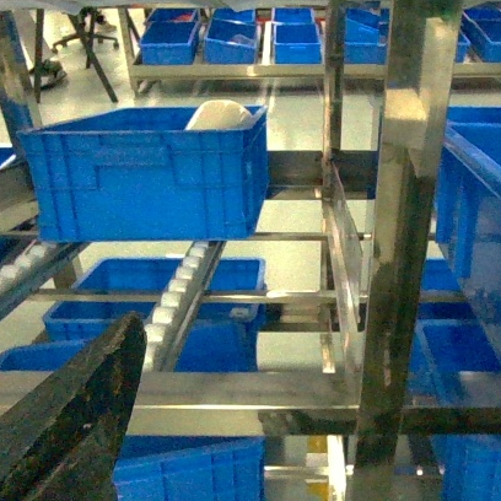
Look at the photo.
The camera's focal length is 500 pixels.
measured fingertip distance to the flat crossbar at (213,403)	0.36 metres.
